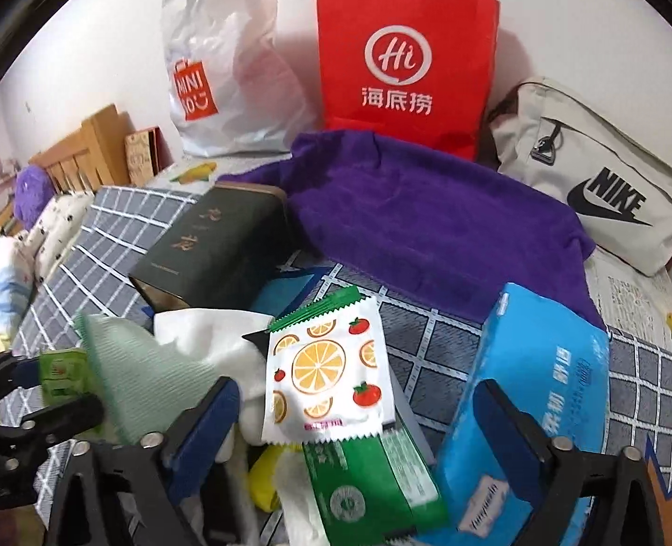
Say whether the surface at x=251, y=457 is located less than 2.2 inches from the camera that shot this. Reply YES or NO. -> NO
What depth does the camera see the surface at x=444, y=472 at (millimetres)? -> 92 millimetres
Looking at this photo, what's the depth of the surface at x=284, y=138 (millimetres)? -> 393 millimetres
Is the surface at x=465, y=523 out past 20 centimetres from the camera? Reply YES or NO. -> NO
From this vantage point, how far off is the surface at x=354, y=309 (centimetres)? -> 14.0 centimetres
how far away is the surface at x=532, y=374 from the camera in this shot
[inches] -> 4.4 inches
